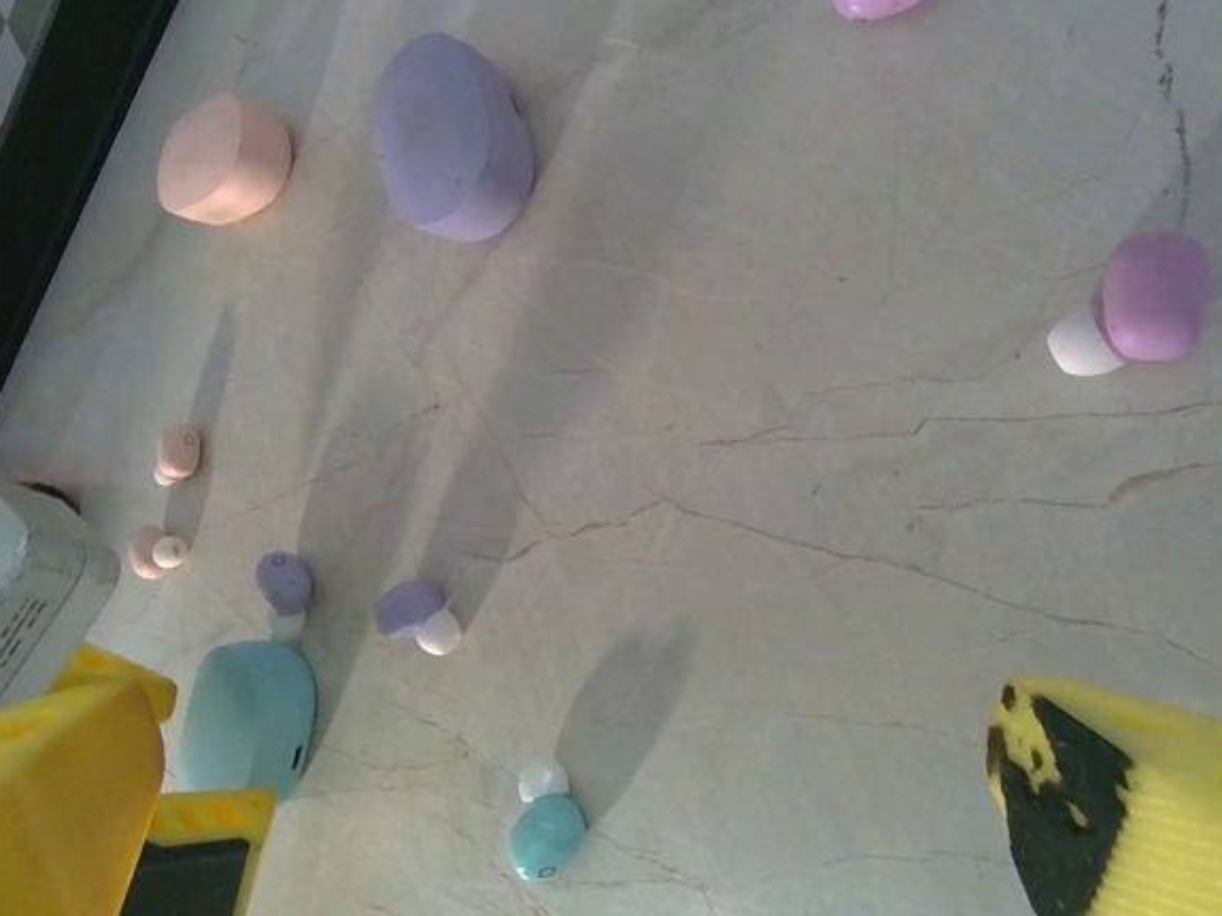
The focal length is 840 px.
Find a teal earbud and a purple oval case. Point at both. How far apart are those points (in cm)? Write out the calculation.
Teal earbud: pixel (549, 832), depth ~ 19.8 cm
Purple oval case: pixel (451, 134), depth ~ 22.1 cm
Difference across the image ~ 17.5 cm
Depth difference = 22.1 - 19.8 = 2.3 cm
Total distance = sqrt(difference across the image**2 + depth difference**2) = sqrt(17.5**2 + 2.3**2) = 17.7 cm
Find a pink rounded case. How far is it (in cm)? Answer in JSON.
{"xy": [224, 160], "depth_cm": 29.4}
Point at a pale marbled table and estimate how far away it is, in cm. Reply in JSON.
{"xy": [781, 430], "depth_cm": 18.5}
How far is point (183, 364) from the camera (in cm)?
34.5
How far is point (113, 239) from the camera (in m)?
0.398
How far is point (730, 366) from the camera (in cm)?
19.4
